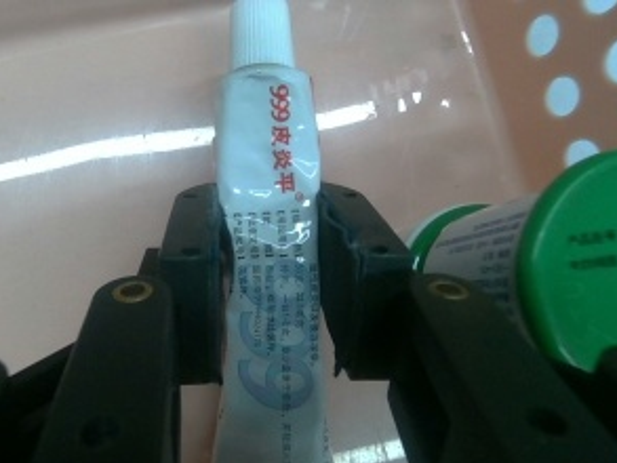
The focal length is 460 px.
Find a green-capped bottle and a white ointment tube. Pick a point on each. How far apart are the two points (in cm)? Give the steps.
Green-capped bottle: at (607, 253), depth ~ 6.6 cm
White ointment tube: at (266, 190), depth ~ 9.1 cm
Difference across the image ~ 5.0 cm
Depth difference = 9.1 - 6.6 = 2.5 cm
Straight-line distance = sqrt(difference across the image**2 + depth difference**2) = sqrt(5.0**2 + 2.5**2) = 5.6 cm
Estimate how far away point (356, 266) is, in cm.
7.8
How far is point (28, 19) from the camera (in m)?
0.12
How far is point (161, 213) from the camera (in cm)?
11.5
